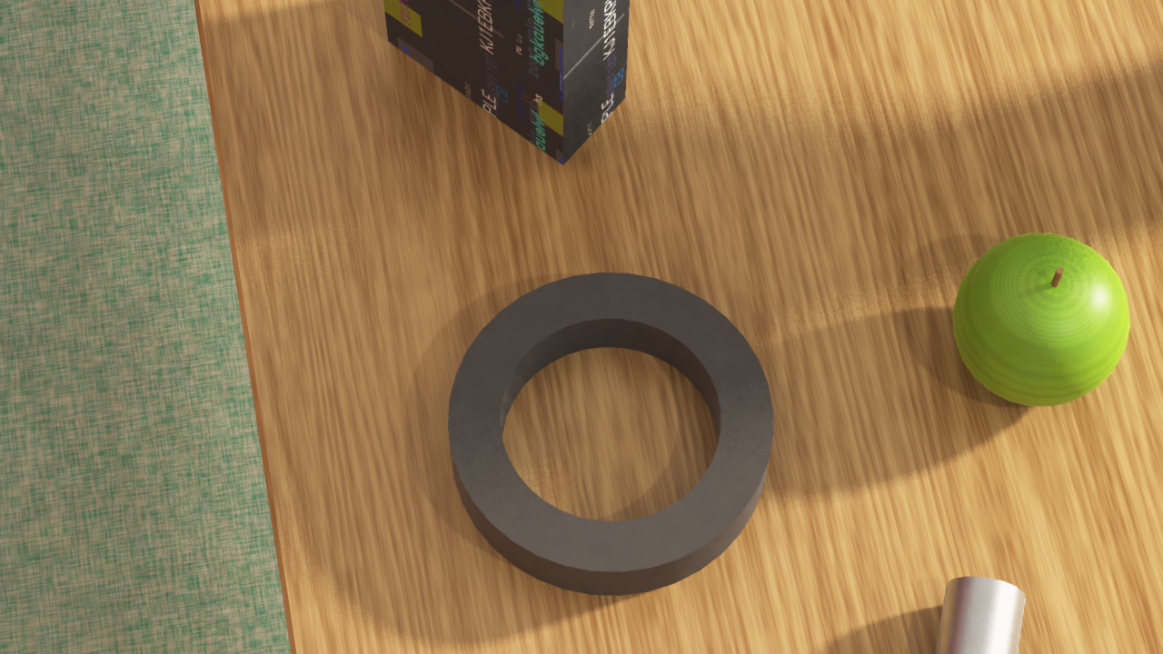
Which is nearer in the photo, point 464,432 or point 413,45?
point 464,432

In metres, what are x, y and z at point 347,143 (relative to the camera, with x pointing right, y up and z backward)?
(-0.087, 0.068, -0.950)

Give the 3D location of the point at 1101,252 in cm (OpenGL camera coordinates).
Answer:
(19.0, 2.7, -93.3)

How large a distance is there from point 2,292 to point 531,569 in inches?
36.01

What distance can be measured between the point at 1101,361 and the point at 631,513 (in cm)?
16.9

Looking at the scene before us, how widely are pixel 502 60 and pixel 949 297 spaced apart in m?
0.183

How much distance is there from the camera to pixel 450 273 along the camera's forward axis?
92.7 cm

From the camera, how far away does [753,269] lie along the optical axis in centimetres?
92.9

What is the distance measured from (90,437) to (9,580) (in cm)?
10.8

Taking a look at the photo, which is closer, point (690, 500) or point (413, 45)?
point (690, 500)

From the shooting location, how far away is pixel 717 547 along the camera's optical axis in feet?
2.857

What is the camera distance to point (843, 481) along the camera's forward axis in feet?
2.932

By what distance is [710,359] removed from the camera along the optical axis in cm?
88.7

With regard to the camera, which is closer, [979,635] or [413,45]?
[979,635]

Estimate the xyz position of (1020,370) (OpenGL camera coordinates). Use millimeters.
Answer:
(149, -15, -867)

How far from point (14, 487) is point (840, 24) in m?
0.843

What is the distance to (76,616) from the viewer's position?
160.5 centimetres

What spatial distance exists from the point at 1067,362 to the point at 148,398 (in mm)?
922

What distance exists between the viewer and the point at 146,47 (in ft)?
5.852

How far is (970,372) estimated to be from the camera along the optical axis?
2.992 feet

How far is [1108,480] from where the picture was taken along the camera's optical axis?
0.895m
